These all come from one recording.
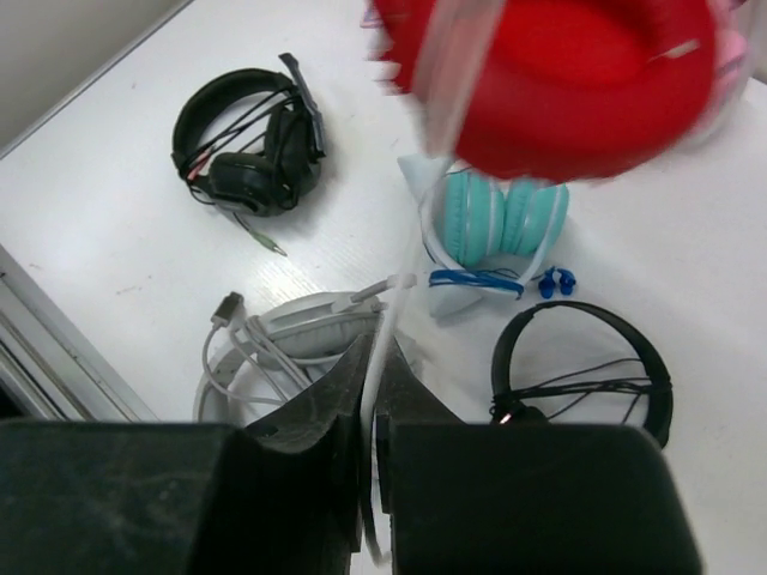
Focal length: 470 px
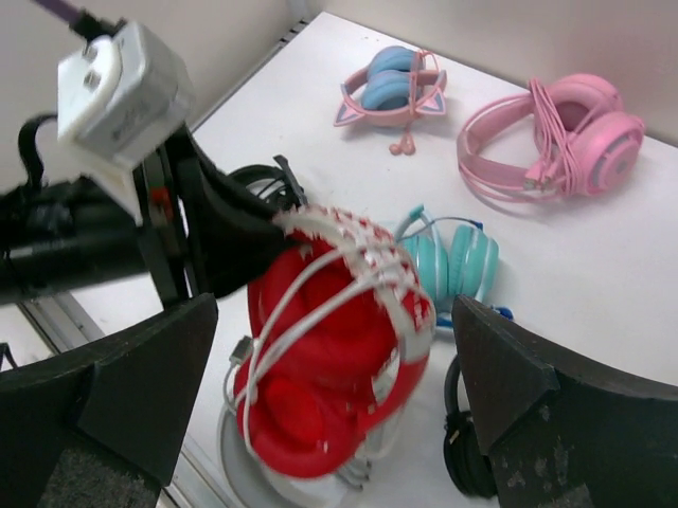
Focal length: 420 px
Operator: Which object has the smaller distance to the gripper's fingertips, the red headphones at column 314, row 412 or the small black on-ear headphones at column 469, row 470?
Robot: the red headphones
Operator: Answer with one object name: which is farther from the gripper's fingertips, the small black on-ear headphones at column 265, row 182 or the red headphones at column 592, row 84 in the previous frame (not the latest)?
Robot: the small black on-ear headphones
